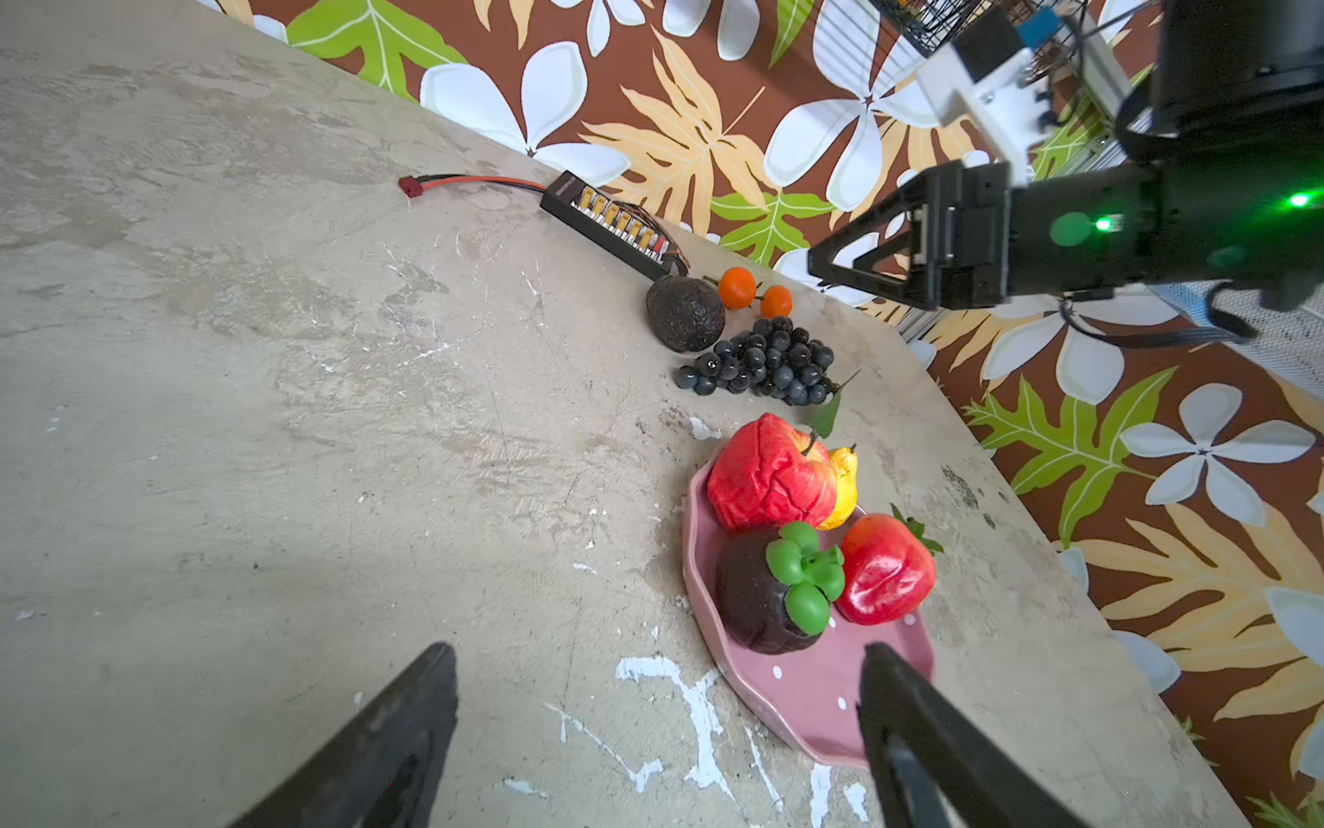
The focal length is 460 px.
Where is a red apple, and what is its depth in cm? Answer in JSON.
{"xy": [774, 475], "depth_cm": 26.2}
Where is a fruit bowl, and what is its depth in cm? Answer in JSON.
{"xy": [797, 688], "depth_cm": 25.5}
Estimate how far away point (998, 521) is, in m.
0.554
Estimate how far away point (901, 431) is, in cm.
56.8
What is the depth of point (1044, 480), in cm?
68.2
